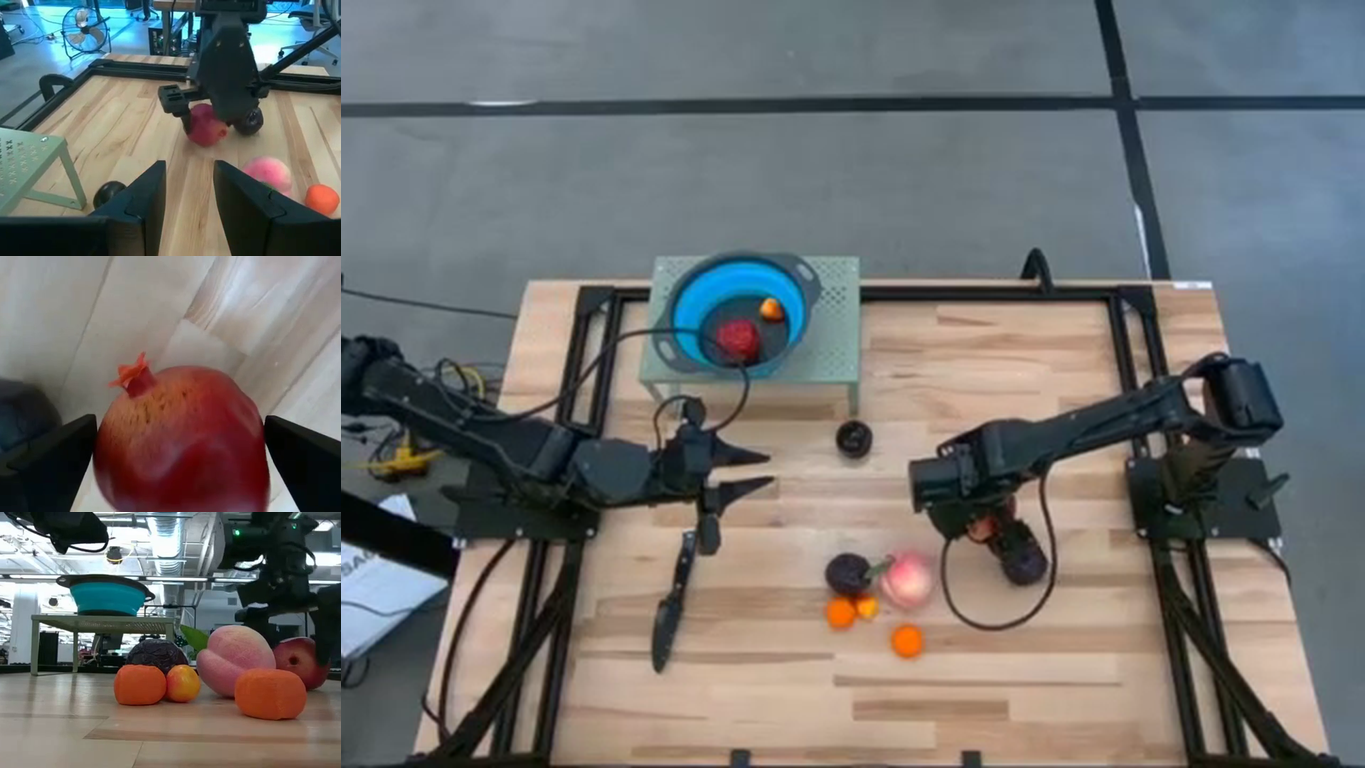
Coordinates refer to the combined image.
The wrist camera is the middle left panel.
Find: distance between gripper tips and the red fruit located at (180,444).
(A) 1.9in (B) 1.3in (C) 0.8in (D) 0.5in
B
